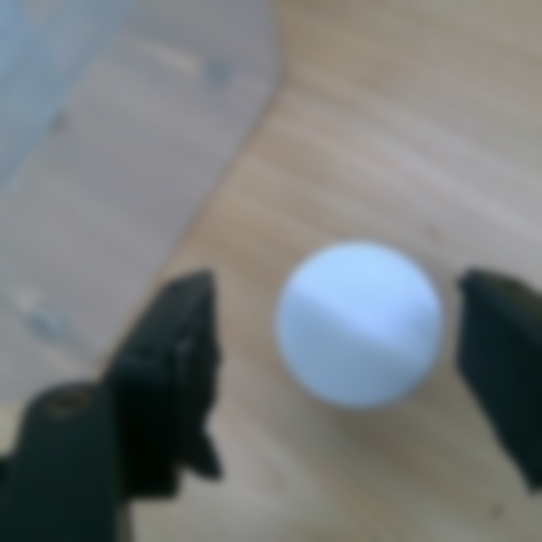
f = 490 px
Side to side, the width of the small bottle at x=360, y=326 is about 40 mm.
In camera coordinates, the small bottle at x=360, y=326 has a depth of 119 mm.
